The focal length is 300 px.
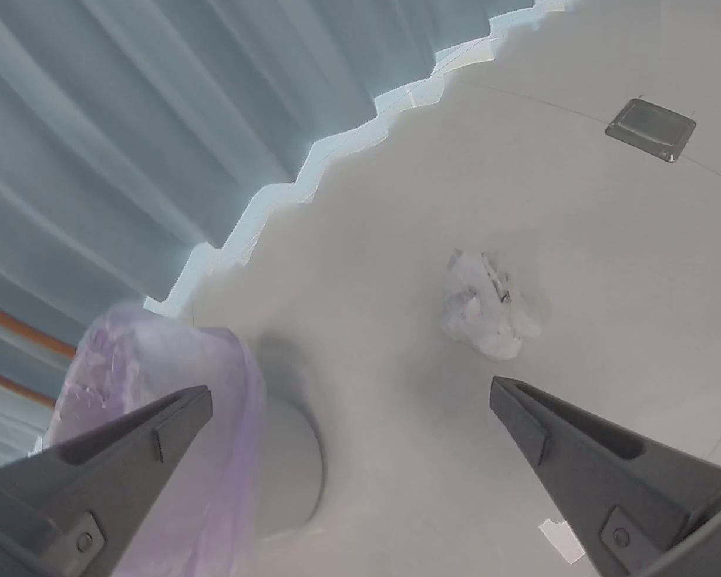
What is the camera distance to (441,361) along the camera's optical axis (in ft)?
1.10

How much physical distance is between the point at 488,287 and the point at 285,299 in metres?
0.34

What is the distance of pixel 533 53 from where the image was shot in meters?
0.49

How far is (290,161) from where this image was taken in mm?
600

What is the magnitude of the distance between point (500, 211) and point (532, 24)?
2.160 feet

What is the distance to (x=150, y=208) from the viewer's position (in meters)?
0.57

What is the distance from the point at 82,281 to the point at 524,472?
87.5 cm

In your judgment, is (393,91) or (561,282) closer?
(561,282)

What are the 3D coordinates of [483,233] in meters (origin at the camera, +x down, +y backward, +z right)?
(-0.070, -0.382, 0.164)

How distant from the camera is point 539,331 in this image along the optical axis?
27.7 centimetres

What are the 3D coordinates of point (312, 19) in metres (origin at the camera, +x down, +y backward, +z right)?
(-0.475, -0.408, -0.086)

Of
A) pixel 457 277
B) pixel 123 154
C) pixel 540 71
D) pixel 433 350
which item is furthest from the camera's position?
pixel 540 71

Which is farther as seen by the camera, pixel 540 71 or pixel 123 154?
pixel 540 71

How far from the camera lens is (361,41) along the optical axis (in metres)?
0.50

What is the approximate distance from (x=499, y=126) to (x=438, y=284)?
0.32 m

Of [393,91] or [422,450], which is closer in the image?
[422,450]

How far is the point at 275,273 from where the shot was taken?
0.55 m

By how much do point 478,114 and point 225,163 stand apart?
53.6 centimetres

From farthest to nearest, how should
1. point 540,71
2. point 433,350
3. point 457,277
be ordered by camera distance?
point 540,71 → point 433,350 → point 457,277

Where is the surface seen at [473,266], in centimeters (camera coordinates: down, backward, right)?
(-1.9, -26.9, 10.4)

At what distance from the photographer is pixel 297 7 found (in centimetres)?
38.8

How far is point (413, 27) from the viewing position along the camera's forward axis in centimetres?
50.1

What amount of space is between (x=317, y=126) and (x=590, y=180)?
0.55m
